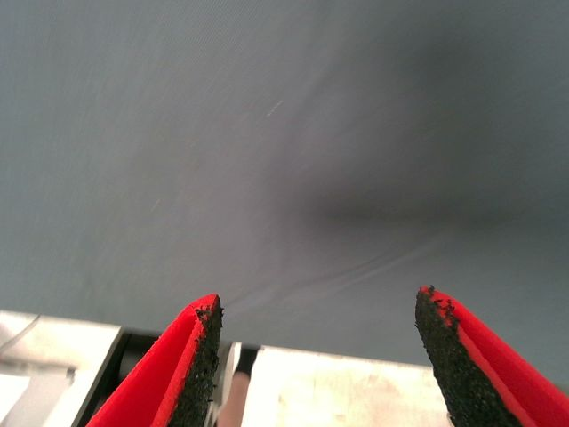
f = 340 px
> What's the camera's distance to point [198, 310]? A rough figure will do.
8 centimeters
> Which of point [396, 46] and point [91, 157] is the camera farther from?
point [91, 157]
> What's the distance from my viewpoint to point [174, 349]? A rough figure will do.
7 centimeters
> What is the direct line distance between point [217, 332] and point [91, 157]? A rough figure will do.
13 centimeters
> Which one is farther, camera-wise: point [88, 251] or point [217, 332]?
point [88, 251]
